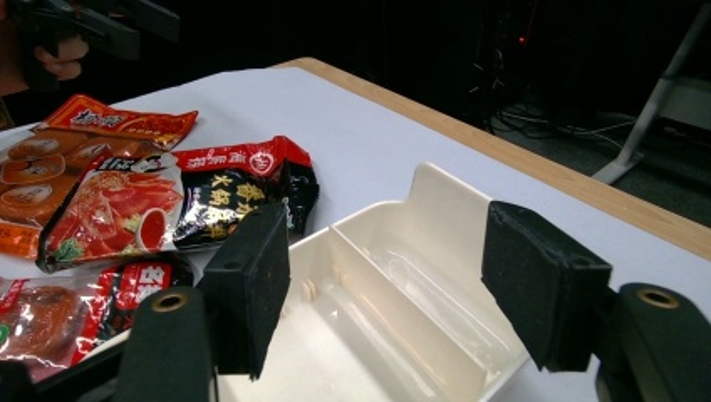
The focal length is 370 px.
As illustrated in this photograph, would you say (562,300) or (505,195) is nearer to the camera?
(562,300)

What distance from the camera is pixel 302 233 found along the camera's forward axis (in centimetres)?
30.1

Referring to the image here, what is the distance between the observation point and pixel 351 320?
0.816ft

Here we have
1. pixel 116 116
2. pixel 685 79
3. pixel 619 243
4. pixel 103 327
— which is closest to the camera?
pixel 103 327

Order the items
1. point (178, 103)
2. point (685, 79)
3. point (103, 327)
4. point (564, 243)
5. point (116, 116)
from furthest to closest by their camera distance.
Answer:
point (685, 79) > point (178, 103) > point (116, 116) > point (103, 327) > point (564, 243)

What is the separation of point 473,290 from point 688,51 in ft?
4.89

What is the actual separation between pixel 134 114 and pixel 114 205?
9.86 inches

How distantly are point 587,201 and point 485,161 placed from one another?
108 millimetres

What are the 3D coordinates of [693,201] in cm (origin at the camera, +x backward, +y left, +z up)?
(-136.0, -127.2, -0.4)

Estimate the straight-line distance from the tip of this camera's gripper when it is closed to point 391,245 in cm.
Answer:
18.1

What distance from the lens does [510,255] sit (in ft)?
0.28

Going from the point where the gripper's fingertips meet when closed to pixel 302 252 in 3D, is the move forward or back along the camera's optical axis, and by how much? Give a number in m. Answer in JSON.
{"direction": "forward", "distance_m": 0.130}

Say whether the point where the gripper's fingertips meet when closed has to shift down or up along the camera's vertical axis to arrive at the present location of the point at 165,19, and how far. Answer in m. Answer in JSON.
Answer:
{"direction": "up", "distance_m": 0.170}

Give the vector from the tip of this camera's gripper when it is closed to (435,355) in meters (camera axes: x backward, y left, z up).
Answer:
(-0.084, -0.035, -0.078)

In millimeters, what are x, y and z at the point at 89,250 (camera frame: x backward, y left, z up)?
(-275, 202, -38)

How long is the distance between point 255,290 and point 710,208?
182.2 centimetres

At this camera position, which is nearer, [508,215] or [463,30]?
[508,215]

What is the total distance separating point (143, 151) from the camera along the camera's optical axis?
0.41m

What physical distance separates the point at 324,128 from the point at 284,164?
0.13m

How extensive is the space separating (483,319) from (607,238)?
0.15 meters

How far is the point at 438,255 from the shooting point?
0.27 meters

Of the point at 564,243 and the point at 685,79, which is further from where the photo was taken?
the point at 685,79

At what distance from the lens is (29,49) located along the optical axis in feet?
1.01

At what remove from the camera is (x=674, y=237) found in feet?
1.09

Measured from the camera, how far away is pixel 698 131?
1646 mm

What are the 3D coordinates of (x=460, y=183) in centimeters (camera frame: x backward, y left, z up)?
(-22.6, -6.5, 1.1)

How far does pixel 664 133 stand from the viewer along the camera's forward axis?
1.71 metres
